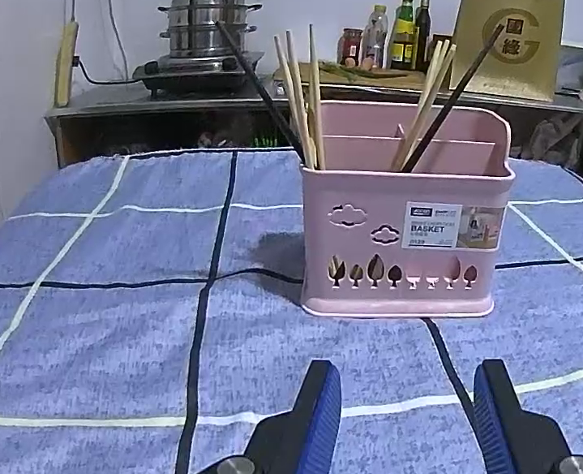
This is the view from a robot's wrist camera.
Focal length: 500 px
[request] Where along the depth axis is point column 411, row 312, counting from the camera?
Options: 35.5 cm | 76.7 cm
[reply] 35.5 cm
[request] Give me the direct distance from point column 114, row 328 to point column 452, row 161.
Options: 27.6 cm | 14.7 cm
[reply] 27.6 cm
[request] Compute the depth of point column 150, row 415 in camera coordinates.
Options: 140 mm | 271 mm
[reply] 271 mm
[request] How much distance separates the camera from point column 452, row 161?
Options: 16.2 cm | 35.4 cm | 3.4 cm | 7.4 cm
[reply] 35.4 cm
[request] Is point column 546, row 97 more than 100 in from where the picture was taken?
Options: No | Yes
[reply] No
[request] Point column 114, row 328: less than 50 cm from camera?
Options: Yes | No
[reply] Yes
